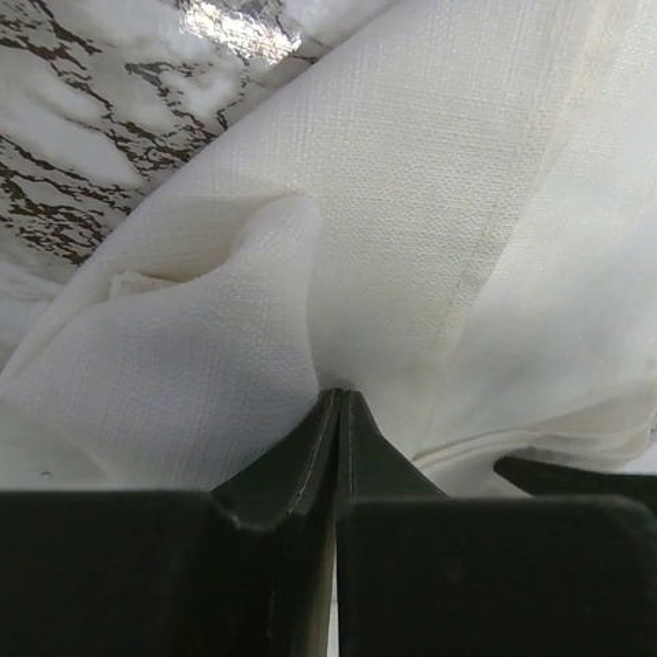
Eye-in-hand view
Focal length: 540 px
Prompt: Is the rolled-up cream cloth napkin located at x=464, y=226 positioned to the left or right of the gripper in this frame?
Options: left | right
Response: right

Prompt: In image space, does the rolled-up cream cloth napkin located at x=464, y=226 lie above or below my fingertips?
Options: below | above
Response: above

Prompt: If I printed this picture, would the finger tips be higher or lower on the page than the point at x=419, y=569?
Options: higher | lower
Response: higher

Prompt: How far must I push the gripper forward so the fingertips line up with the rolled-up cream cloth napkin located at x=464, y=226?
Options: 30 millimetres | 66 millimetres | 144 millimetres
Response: 30 millimetres

